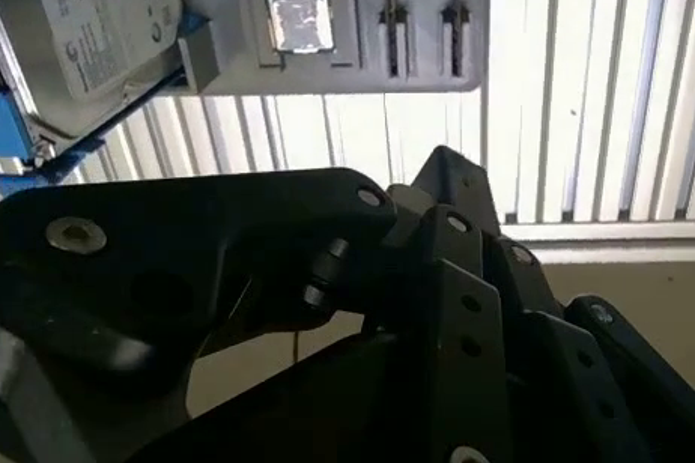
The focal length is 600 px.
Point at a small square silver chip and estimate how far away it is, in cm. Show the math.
Position in the image: (301, 24)
Edges: (271, 25), (330, 18)
Size in the image = sqrt((330 - 271)**2 + (25 - 18)**2) = 59 px
Real size ~ 3.4 cm
Distance = focal length * real size / size in the image = 600 * 3.4 / 59 = 34.6 cm
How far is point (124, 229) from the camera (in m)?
0.076
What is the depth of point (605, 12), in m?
0.346
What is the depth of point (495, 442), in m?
0.068
